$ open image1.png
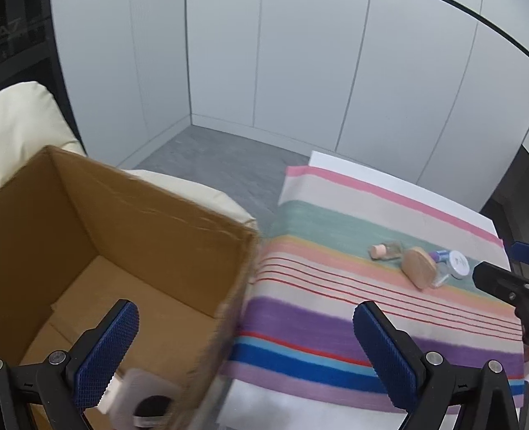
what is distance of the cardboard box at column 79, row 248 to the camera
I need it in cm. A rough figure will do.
From the lens, the cardboard box at column 79, row 248 is about 31 cm away.
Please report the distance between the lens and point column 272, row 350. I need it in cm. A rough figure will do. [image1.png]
Point column 272, row 350 appears at a camera distance of 27 cm.
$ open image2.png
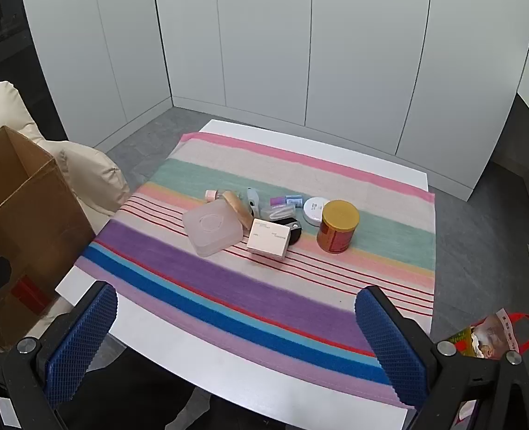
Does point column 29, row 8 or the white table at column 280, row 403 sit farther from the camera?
Between point column 29, row 8 and the white table at column 280, row 403, the greater distance from the camera belongs to point column 29, row 8.
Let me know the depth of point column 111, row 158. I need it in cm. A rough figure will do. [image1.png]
The estimated depth of point column 111, row 158 from the camera is 102 cm.
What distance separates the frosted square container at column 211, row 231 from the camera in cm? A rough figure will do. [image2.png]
The distance from the camera to the frosted square container at column 211, row 231 is 43 cm.
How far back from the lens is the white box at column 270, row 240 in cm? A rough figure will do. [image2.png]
The white box at column 270, row 240 lies at roughly 38 cm from the camera.
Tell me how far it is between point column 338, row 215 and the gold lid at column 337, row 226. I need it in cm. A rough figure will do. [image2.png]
From point column 338, row 215 to the gold lid at column 337, row 226 it is 2 cm.
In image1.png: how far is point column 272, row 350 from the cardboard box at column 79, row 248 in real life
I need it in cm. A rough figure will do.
In the real scene, the cardboard box at column 79, row 248 and point column 272, row 350 are separated by 31 cm, point to point.
